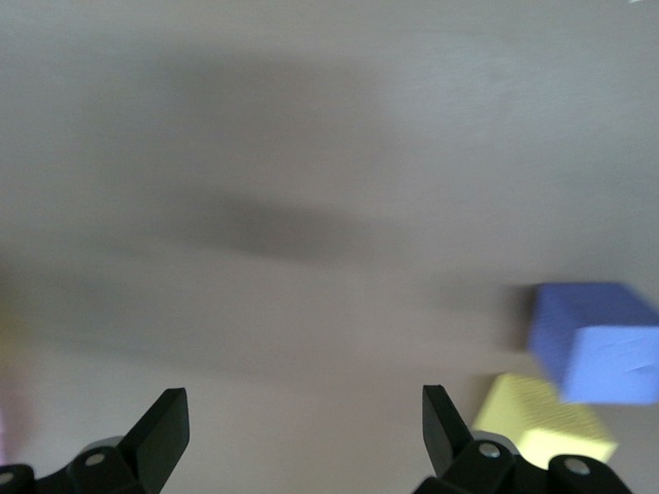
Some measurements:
What's the camera depth reading for the bluish-violet block at (596, 340)? No need to be exact.
Answer: 25 cm.
Say the depth of the yellow block at (547, 423). No need to be exact.
Answer: 29 cm.
Range to the spot at (513, 172)? No need to be exact.
Answer: 27 cm.
How far is the yellow block at (547, 423) away from the spot at (510, 303)? No need to be exact.
Answer: 9 cm.
Is the spot at (346, 408) located more distant from the camera compared to the spot at (471, 261)? Write 1 for yes and 0 for no.
Answer: 1
Which one is farther, camera-wise: the spot at (510, 303) or the spot at (271, 49)?
Answer: The spot at (510, 303).
